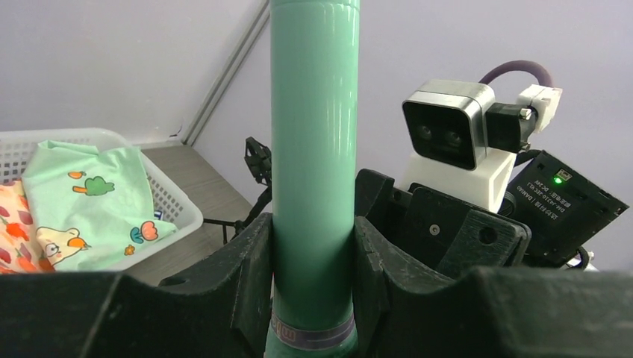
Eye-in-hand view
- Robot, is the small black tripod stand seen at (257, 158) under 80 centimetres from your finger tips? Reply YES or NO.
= YES
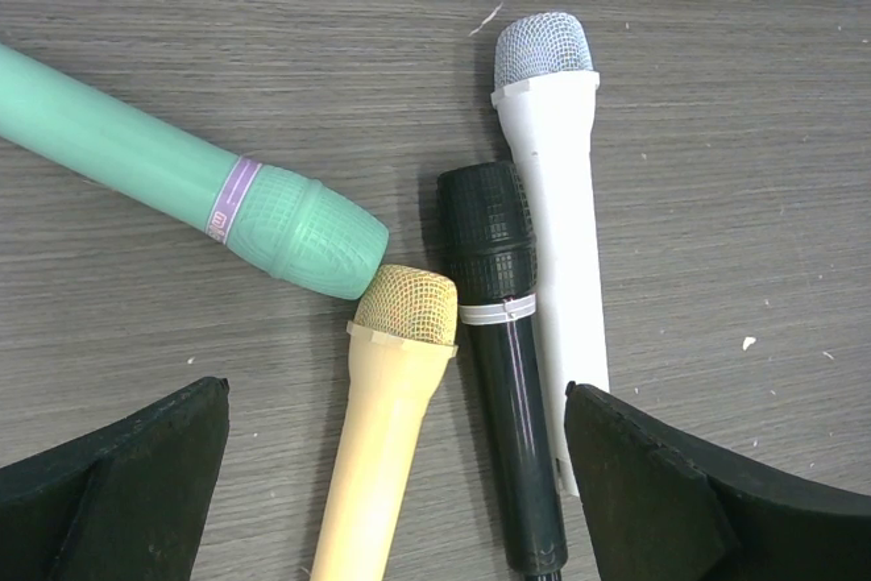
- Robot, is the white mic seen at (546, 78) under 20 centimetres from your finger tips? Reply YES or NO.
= YES
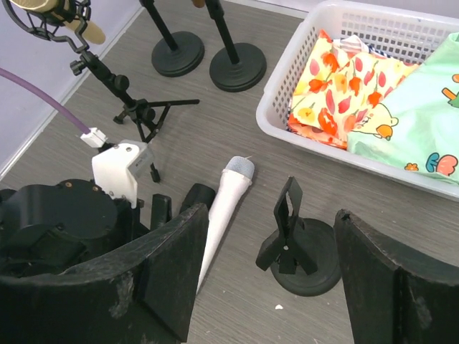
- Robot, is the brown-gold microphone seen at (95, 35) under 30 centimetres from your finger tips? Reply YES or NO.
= NO
